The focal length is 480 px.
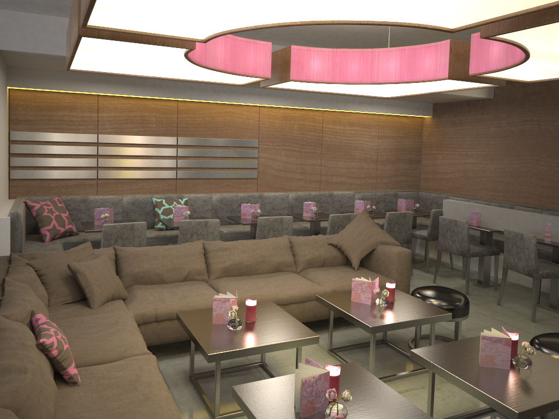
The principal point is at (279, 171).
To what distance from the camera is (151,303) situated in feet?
10.7

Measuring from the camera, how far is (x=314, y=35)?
444 centimetres

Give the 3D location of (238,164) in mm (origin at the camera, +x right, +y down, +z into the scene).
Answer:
(-529, -91, 6196)

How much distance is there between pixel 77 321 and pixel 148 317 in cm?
45

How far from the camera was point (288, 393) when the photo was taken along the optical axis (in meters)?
2.10

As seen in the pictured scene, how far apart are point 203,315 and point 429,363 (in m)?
1.35

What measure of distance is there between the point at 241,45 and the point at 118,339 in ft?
5.94

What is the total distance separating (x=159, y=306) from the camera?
3226mm

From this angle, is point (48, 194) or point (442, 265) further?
point (442, 265)

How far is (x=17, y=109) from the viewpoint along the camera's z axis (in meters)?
5.08

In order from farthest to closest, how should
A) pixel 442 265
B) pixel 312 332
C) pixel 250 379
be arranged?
pixel 442 265, pixel 250 379, pixel 312 332

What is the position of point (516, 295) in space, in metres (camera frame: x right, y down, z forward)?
(2.46, 1.29, 5.01)

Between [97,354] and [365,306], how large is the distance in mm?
1714

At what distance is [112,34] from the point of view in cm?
196

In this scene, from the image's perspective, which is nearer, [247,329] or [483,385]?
[483,385]

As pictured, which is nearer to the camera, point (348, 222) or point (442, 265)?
point (348, 222)

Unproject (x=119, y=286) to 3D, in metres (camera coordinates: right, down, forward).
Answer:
(-1.11, 0.80, 3.34)

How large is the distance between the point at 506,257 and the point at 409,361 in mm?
1799

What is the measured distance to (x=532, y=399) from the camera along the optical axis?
2111mm

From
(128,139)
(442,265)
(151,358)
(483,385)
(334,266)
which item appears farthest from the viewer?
(442,265)

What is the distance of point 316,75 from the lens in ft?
10.3

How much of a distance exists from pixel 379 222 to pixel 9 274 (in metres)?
4.74

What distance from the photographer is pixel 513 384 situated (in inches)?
88.1
